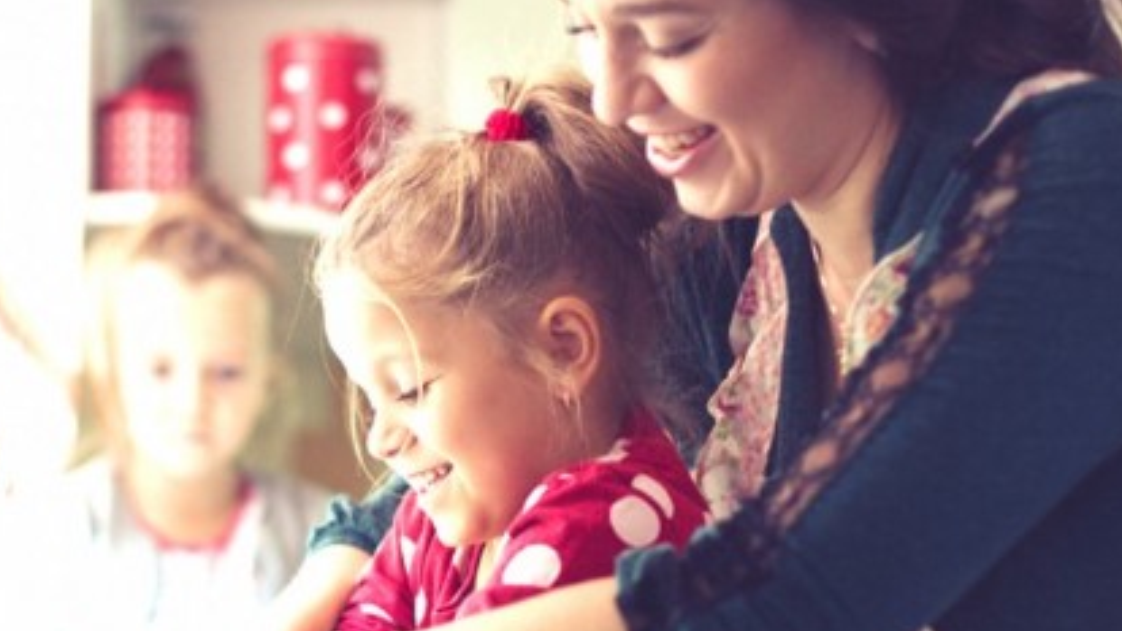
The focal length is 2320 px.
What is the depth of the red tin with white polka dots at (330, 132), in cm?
366.6
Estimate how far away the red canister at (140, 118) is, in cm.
363.1
